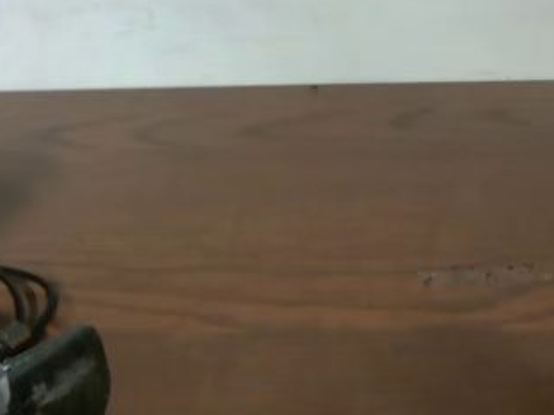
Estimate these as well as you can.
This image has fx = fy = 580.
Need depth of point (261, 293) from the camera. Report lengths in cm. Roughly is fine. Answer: 36 centimeters.
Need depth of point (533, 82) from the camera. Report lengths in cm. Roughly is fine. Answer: 57 centimeters.
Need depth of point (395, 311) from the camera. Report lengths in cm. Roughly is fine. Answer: 33 centimeters.
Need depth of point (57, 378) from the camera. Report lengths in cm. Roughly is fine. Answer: 9 centimeters.
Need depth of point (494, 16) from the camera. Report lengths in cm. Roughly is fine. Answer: 54 centimeters.
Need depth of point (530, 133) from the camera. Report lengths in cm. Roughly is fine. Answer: 48 centimeters.
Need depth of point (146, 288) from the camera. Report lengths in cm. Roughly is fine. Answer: 38 centimeters.
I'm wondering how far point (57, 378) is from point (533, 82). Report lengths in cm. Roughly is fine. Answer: 58 centimeters.
